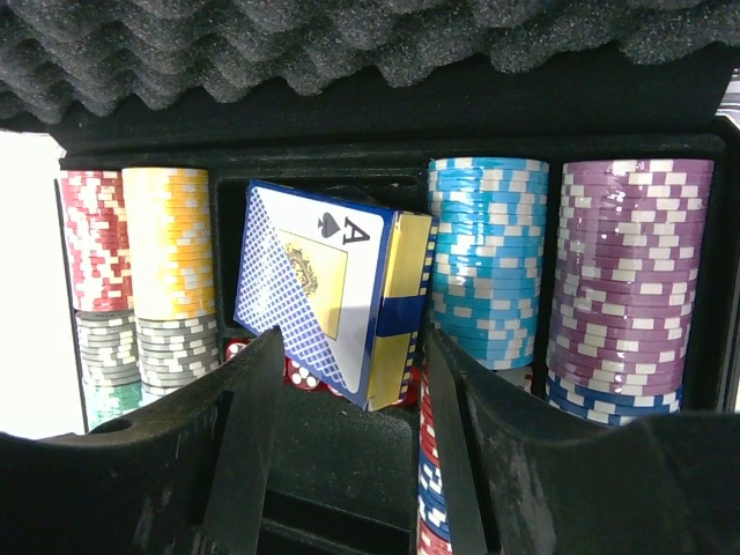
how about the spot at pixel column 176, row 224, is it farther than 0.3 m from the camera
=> no
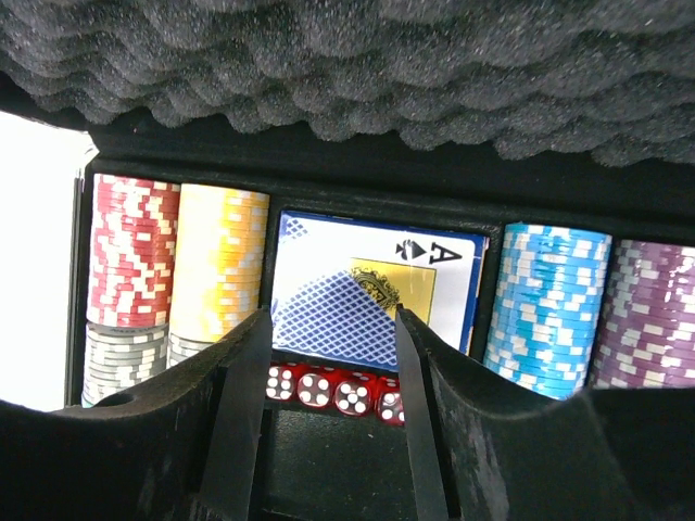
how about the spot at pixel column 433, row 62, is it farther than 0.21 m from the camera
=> no
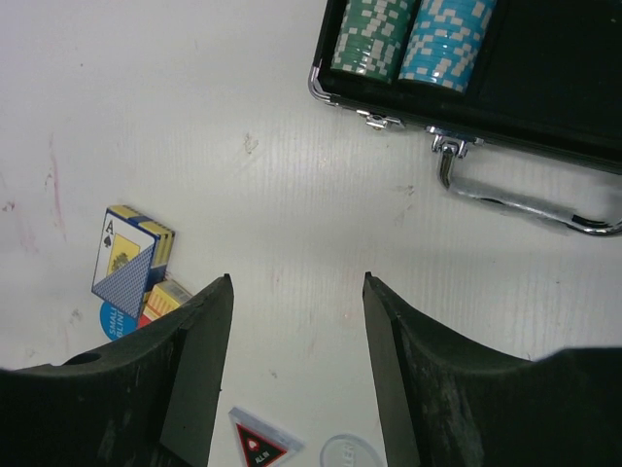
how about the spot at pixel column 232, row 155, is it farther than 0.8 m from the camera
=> no
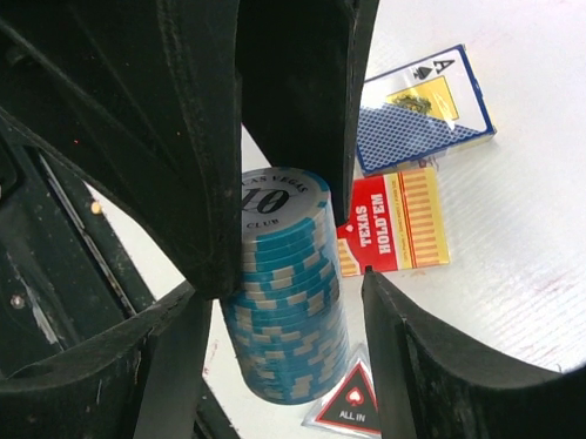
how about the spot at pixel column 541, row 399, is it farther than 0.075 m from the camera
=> no
